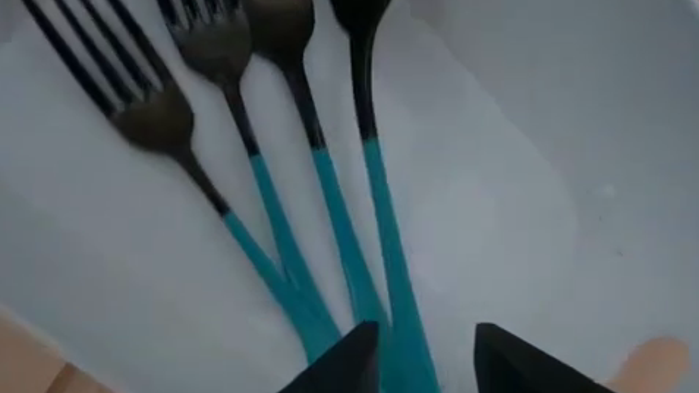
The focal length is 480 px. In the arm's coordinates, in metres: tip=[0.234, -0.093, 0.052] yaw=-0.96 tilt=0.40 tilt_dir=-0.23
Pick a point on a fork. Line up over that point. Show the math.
Fork: pixel (147, 110)
Going straight down, the gripper lands at: (369, 305)
Gap right in the picture: about -0.067 m
Gap up in the picture: about 0.060 m
Picture right, in the arm's axes = (cos(yaw), sin(yaw)) = (cos(-0.96), sin(-0.96)) = (0.574, -0.819)
Picture up, in the arm's axes = (-sin(yaw), cos(yaw)) = (0.819, 0.574)
Move = gap right * picture right + gap up * picture up = -0.067 * (0.574, -0.819) + 0.060 * (0.819, 0.574) = (0.011, 0.089) m
New position = tip + move = (0.234, -0.093) + (0.011, 0.089) = (0.245, -0.004) m
Distance to move = sqrt(0.011^2 + 0.089^2) = 0.090 m
Lined up before the move (within 0.02 m)? 0.090 >= 0.02, so no
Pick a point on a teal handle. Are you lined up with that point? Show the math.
Teal handle: pixel (296, 273)
Going straight down, the gripper lands at: (369, 305)
Gap right in the picture: about -0.025 m
Gap up in the picture: about 0.011 m
Picture right, in the arm's axes = (cos(yaw), sin(yaw)) = (cos(-0.96), sin(-0.96)) = (0.574, -0.819)
Picture up, in the arm's axes = (-sin(yaw), cos(yaw)) = (0.819, 0.574)
Move = gap right * picture right + gap up * picture up = -0.025 * (0.574, -0.819) + 0.011 * (0.819, 0.574) = (-0.005, 0.027) m
New position = tip + move = (0.234, -0.093) + (-0.005, 0.027) = (0.229, -0.066) m
Distance to move = sqrt((-0.005)^2 + 0.027^2) = 0.027 m
Lined up (within 0.02 m)? 0.027 >= 0.02, so no
